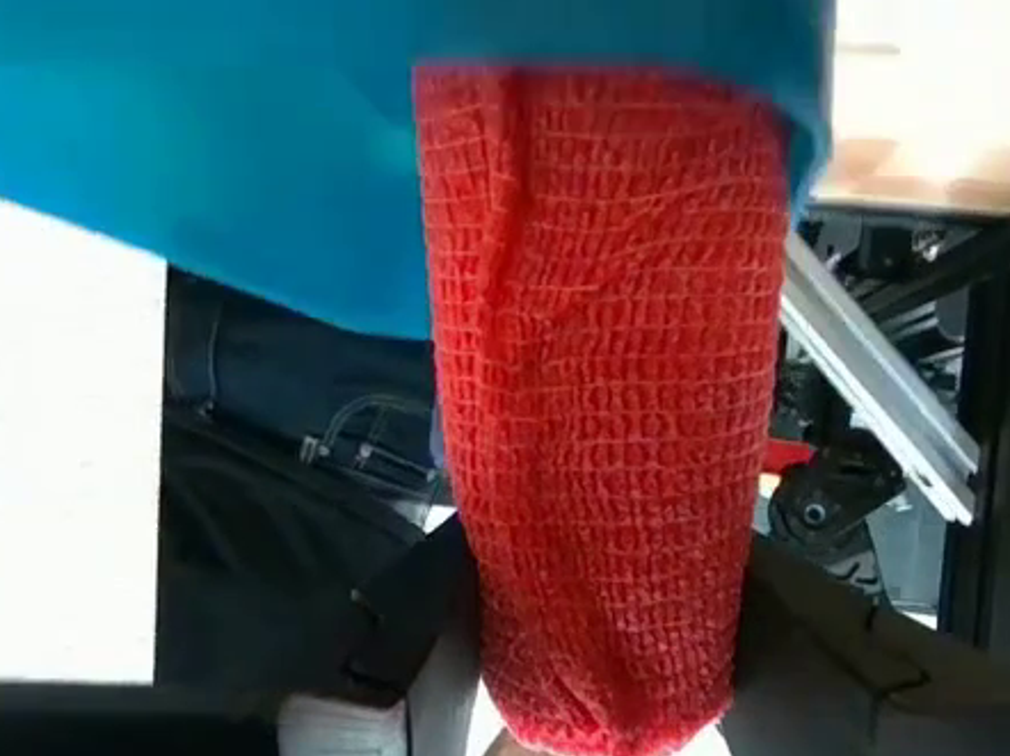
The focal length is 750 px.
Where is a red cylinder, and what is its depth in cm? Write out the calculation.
Pixel: (606, 405)
Edge pixels: (442, 415), (768, 415)
Span in pixels = 768 - 442 = 326 px
Actual span ≈ 3.8 cm
Distance = focal length * actual span / span in pixels = 750 * 3.8 / 326 = 8.7 cm
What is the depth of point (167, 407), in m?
0.589
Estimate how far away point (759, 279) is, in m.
0.080
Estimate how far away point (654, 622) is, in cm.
8.3
